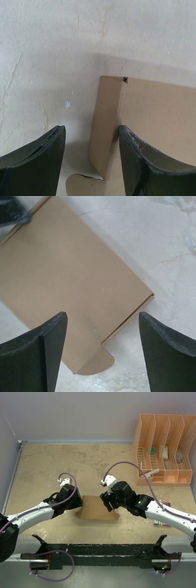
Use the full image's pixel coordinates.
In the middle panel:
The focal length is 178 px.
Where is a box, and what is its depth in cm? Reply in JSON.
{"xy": [62, 278], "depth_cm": 22.6}
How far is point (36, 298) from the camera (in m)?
0.232
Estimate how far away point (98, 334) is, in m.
0.228
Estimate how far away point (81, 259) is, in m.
0.223
